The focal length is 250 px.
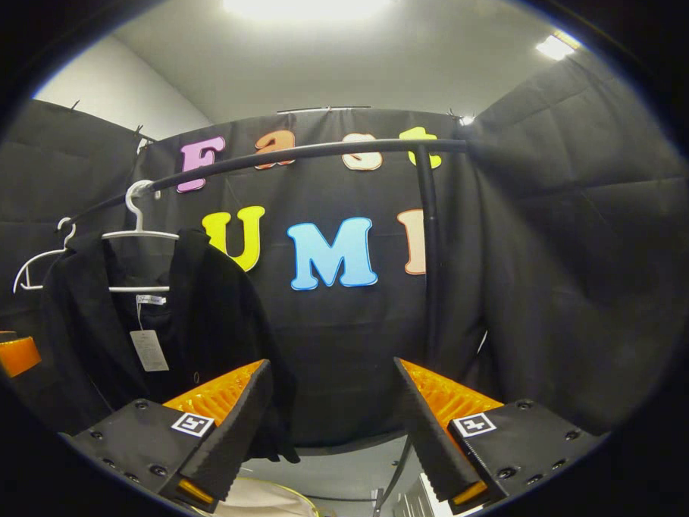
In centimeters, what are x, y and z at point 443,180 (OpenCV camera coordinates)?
(47.6, -41.9, 104.2)

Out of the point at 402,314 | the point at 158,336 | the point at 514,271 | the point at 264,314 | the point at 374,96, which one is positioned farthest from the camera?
the point at 374,96

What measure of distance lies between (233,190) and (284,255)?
458 millimetres

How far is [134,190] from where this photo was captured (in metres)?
0.277

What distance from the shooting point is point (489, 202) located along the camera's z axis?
2.961 ft

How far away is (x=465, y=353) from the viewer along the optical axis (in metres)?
0.980

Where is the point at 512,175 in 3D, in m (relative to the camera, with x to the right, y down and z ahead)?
(0.680, -0.379, 0.757)

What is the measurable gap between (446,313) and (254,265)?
86.0 centimetres

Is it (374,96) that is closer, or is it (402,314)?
(402,314)

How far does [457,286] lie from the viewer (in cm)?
97.3

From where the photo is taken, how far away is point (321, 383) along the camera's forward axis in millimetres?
896

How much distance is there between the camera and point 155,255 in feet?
2.923

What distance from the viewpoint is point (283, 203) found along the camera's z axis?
1.014 meters

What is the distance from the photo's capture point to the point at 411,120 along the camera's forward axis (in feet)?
3.578

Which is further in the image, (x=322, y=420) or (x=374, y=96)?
(x=374, y=96)

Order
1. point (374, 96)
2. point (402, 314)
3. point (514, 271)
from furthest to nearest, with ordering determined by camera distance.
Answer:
point (374, 96), point (402, 314), point (514, 271)

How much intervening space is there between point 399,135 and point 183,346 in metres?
1.283

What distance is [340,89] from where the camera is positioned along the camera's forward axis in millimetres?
2394

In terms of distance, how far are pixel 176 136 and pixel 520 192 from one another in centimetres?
186.1

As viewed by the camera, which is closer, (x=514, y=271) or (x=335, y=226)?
(x=514, y=271)

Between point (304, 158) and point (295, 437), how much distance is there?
1.262 meters

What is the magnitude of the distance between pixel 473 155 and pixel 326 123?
765mm

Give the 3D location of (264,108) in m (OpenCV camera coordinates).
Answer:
(-1.109, -2.457, 2.724)
